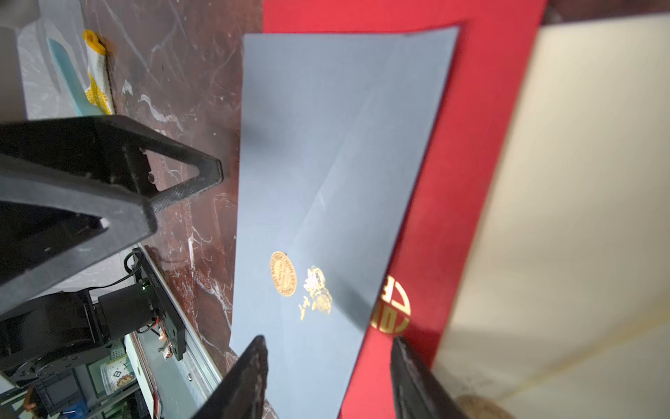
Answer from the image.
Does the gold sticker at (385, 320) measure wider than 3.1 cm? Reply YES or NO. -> NO
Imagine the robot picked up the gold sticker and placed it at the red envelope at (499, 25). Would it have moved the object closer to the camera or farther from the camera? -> closer
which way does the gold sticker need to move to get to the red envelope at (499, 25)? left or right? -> right
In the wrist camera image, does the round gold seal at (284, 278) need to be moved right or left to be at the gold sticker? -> right
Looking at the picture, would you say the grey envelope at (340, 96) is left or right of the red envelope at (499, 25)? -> left
